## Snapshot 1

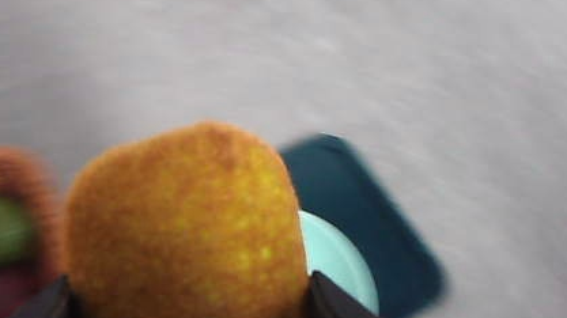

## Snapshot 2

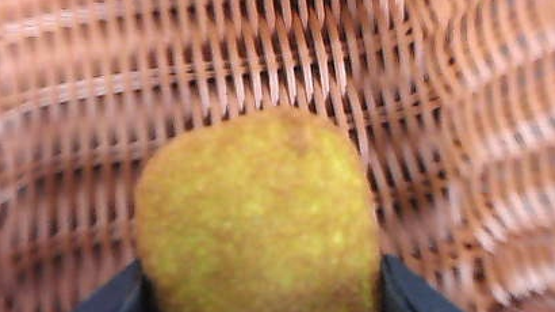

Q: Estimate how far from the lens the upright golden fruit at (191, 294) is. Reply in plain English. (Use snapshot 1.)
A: Roughly 10.4cm from the viewpoint.
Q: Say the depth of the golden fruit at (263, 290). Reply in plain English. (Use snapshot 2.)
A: The depth is 10.4cm.
